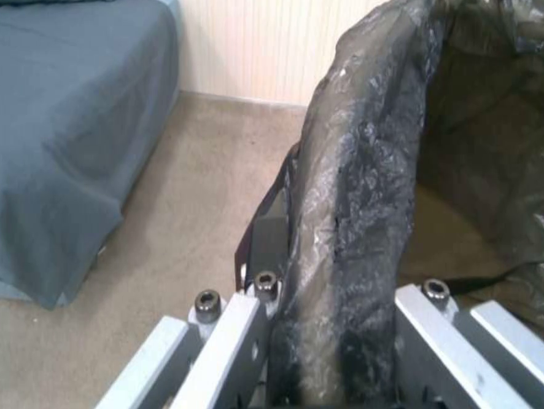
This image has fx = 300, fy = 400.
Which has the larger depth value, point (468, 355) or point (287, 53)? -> point (287, 53)
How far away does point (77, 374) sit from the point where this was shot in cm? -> approx. 56.7 centimeters
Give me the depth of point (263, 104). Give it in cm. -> approx. 124.8 centimeters
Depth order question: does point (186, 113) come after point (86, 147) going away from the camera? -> yes
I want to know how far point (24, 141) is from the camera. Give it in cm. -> approx. 45.0 centimeters
